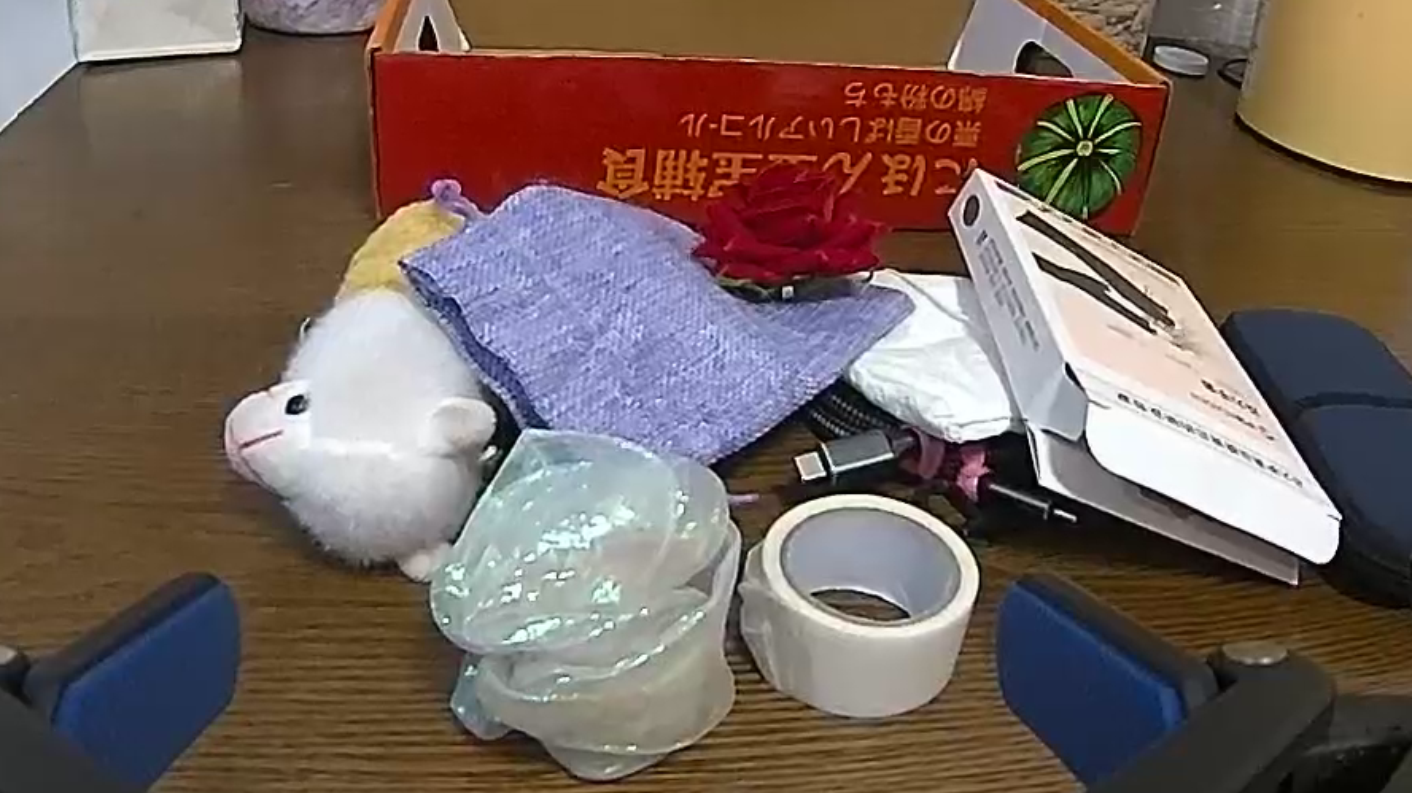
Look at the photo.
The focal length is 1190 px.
With the origin at the purple pouch and x increasing to the right in the image, is the white plush toy's x coordinate positive or negative?
negative
If paper is unrolled rightward across the image from beyond both, which of the white plush toy or the purple pouch vanishes under it first?
the white plush toy
If the photo were a map with north at the top, would the white plush toy be north of the cup?
yes
Is the strip of image to the left of the navy case at column 1369, row 440 wider than the strip to its right?
yes
